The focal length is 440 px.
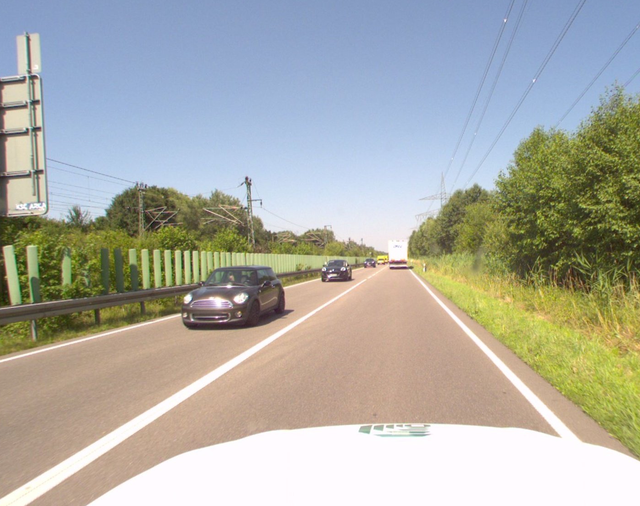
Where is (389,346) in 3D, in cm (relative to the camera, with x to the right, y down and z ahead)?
(126, 161, 756)

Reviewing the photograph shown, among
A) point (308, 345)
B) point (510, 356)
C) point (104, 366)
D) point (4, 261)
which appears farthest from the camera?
point (4, 261)

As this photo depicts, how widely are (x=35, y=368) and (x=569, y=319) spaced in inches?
385

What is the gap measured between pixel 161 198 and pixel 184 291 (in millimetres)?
68301

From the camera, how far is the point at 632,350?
20.8 feet

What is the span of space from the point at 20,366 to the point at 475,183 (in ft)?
149

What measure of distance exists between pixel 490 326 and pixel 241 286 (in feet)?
20.6

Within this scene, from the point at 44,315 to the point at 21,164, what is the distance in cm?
388

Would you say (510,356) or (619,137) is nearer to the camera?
(510,356)

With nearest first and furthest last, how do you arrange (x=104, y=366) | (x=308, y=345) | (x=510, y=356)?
(x=510, y=356)
(x=104, y=366)
(x=308, y=345)

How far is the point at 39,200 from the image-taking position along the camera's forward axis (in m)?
11.5

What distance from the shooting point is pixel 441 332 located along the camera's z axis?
873cm

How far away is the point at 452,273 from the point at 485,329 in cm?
2267

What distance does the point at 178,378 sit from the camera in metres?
6.21

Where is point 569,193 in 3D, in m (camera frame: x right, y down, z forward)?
(9.11, -2.14, 14.80)

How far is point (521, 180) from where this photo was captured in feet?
58.9

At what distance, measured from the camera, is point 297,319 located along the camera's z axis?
11.8 m

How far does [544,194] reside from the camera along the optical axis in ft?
54.5

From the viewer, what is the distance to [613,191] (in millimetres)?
10477

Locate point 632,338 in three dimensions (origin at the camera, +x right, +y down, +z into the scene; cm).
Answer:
(527, 142, 669)

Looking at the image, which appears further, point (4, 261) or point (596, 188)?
point (596, 188)

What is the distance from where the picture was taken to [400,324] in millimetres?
10095

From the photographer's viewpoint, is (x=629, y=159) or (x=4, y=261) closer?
(x=629, y=159)
